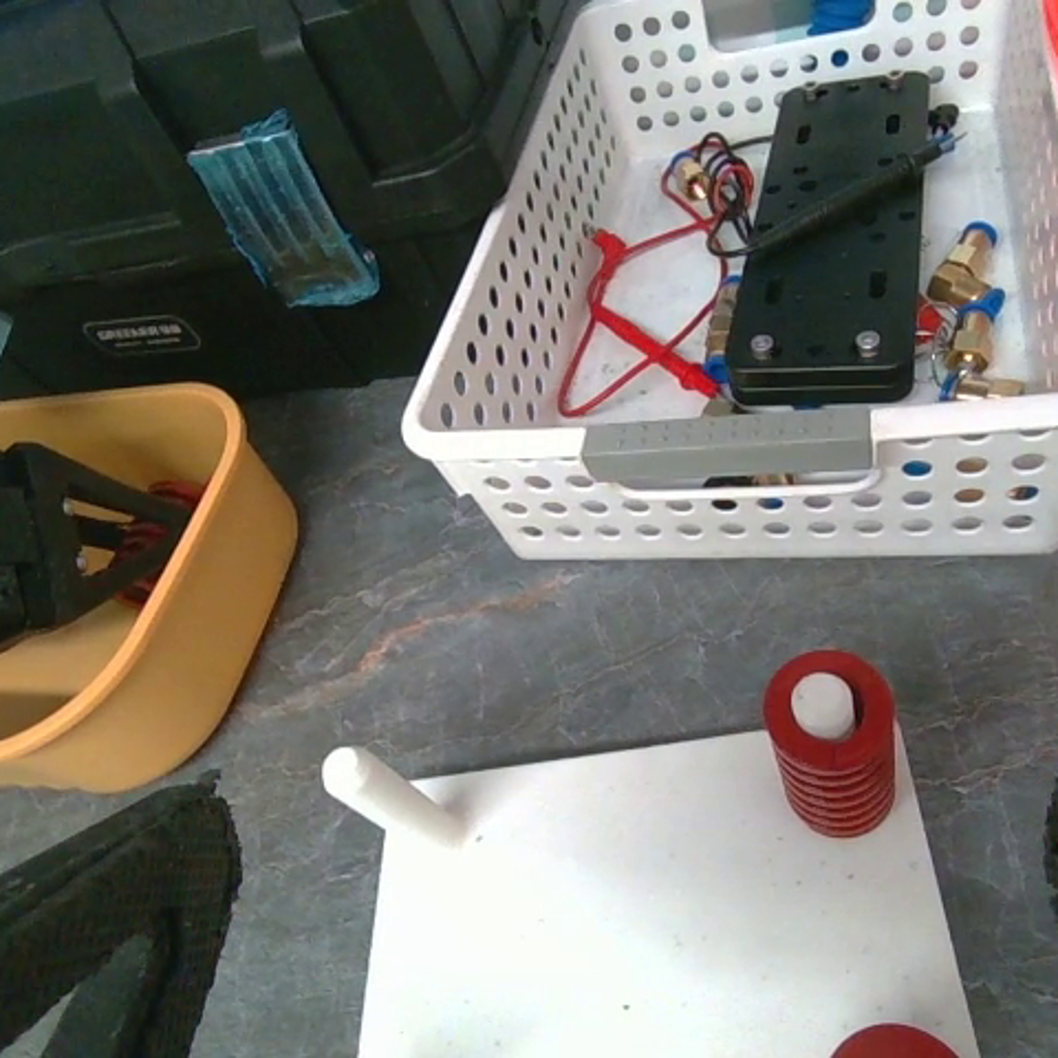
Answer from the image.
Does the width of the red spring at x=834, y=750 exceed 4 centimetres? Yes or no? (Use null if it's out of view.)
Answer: No.
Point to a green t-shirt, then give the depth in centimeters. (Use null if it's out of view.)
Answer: null
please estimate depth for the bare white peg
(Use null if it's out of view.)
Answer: 22.8 centimetres, roughly.
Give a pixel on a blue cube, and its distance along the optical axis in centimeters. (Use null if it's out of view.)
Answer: null
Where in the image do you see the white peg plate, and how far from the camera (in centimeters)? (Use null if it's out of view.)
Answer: x=660, y=926, 22.6 centimetres
